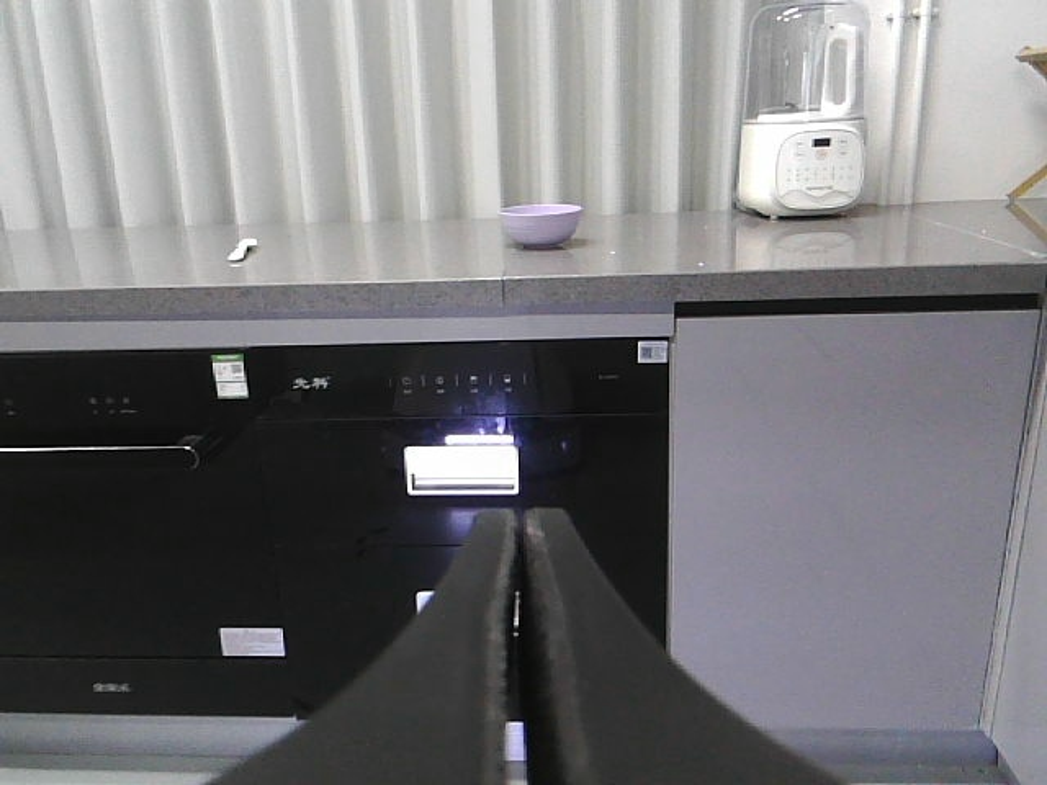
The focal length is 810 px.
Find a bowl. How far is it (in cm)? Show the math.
Position in the image: (532, 224)
Edge pixels: (503, 226), (576, 226)
Apparent span = 576 - 503 = 73 px
Real span ≈ 11.3 cm
Depth = focal length * real span / apparent span = 810 * 11.3 / 73 = 125.4 cm
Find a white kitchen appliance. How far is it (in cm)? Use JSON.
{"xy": [802, 148], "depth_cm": 138.5}
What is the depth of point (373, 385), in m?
1.118
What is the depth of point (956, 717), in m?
1.232
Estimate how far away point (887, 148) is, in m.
1.566
